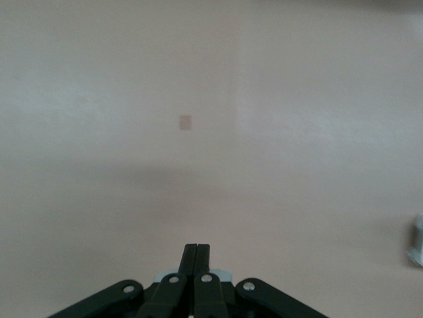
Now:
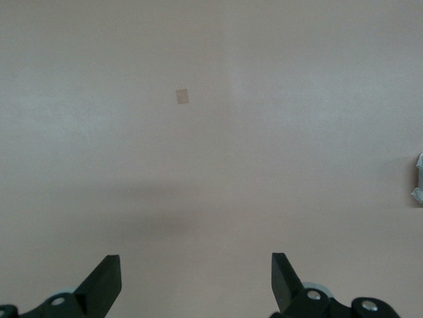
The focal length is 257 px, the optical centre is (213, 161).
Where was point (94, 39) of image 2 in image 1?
[103, 52]
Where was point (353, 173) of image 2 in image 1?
[349, 223]
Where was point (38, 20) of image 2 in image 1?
[49, 26]
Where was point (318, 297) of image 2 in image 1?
on the gripper
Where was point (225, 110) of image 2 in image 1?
[227, 142]
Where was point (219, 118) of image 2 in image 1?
[220, 150]
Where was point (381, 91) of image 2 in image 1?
[388, 144]
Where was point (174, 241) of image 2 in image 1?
[158, 267]
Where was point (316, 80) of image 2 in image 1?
[323, 124]
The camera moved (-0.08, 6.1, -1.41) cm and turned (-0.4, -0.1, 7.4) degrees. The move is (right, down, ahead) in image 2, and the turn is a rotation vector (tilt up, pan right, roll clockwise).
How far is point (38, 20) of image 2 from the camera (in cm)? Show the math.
Same point in image 1: (49, 26)
Lens distortion: small
Without the rotation = (49, 26) rotated by (0.4, 0.1, -7.4) degrees = (33, 46)
Parallax in y = 46 − 20 = 26 px
Pixels from centre = 46 − 161 = -115 px
Depth = (focal length × move down − pixels from centre × move ahead) ÷ parallax = (257 × 6.1 − (-115) × (-1.41)) ÷ 26 = (1567.7 − 162.15) ÷ 26 = 1405.55 ÷ 26 = 54.1 cm
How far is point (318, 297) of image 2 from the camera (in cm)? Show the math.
Same point in image 1: it moves with the camera, so can't triangulate
Estimated depth ≈ 10.1 cm
